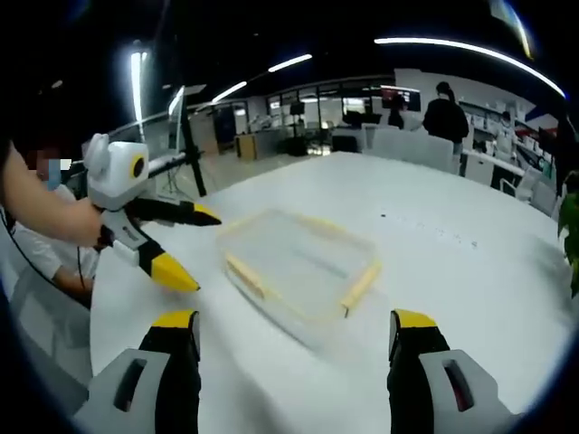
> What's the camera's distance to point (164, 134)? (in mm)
Its depth is about 4061 mm.
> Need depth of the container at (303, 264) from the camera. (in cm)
Estimated at 27.8 cm.
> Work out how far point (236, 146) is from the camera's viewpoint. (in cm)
Roughly 474.5 cm from the viewpoint.
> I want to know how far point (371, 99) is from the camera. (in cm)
The camera is 386.6 cm from point (371, 99).
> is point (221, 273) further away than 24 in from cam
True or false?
False.
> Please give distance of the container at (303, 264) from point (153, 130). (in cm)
My estimate is 591.9 cm.
